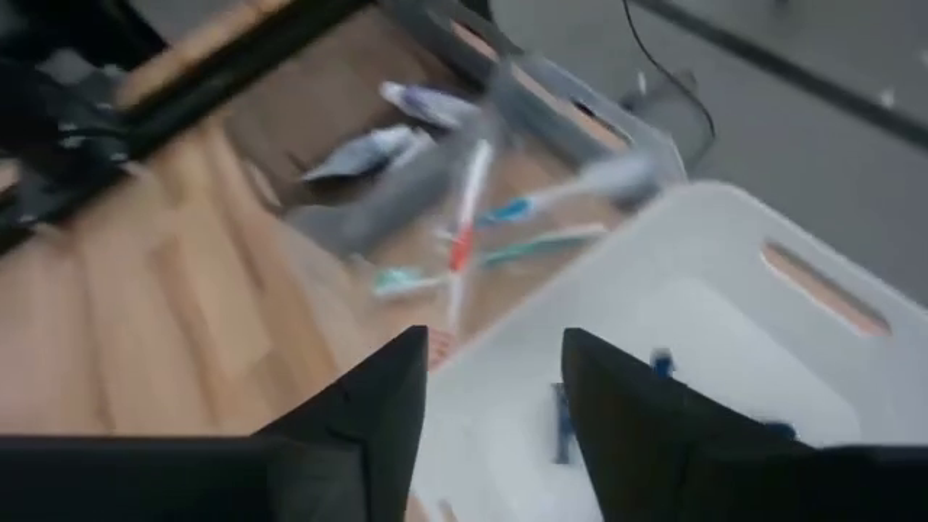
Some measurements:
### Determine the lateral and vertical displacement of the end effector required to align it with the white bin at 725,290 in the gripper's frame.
right: 5.5 inches, down: 2.0 inches

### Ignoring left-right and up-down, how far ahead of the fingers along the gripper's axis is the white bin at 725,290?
5.7 inches

